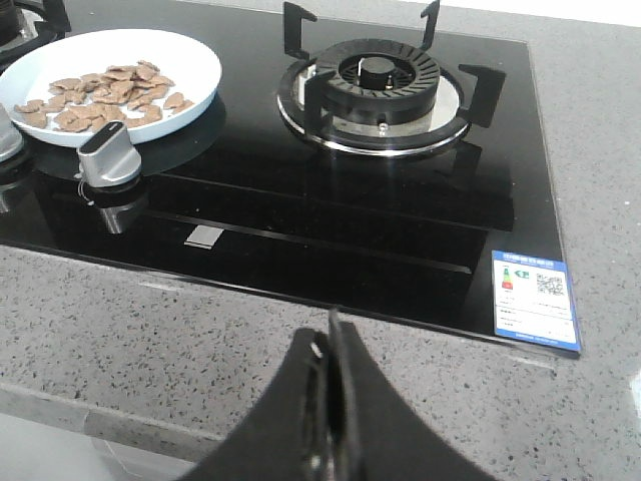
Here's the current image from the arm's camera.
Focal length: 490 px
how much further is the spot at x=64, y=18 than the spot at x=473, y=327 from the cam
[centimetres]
26
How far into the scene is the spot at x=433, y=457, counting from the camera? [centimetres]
6
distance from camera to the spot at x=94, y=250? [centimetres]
32
